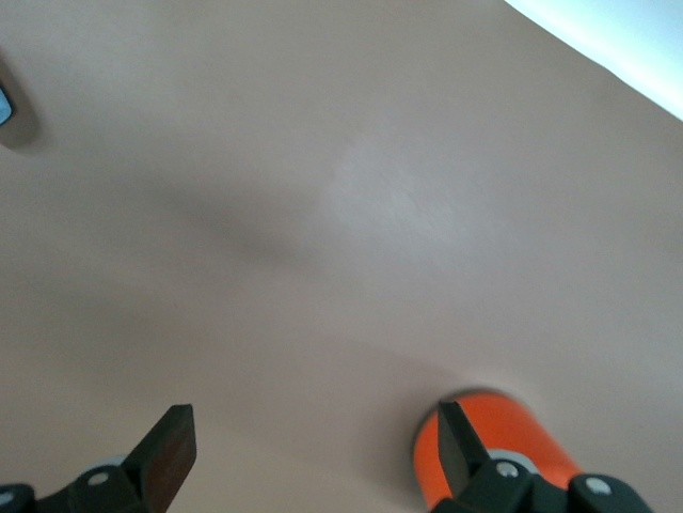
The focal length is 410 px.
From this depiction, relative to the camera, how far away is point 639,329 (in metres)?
0.556

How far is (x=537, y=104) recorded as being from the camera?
49.9 cm

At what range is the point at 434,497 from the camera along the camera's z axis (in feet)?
1.536

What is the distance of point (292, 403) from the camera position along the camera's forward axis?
1.809 ft

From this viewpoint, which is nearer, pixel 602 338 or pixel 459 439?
pixel 459 439

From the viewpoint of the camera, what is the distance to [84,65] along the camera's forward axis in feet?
1.544

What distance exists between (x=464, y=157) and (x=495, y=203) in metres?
0.070

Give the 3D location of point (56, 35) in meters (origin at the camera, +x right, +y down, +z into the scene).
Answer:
(-0.326, -0.252, 0.464)

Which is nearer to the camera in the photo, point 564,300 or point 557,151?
point 557,151

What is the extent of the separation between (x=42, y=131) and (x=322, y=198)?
338 millimetres

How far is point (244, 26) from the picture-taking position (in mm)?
471

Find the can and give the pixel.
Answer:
(496, 449)

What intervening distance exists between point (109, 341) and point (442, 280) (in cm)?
43.4

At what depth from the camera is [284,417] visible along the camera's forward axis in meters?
0.554

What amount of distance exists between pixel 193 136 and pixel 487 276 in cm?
40.3

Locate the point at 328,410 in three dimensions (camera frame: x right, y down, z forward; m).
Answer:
(-0.022, 0.206, 0.555)

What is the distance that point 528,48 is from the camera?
488 mm

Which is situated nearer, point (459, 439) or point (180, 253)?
point (459, 439)
